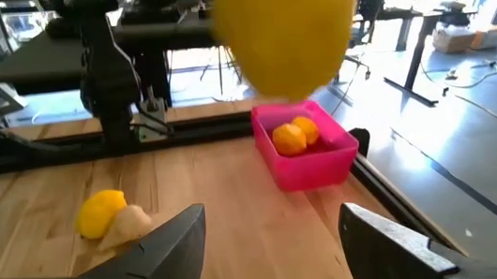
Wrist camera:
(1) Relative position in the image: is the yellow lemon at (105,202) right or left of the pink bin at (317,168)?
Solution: left
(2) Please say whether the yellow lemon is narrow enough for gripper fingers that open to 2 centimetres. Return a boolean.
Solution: false
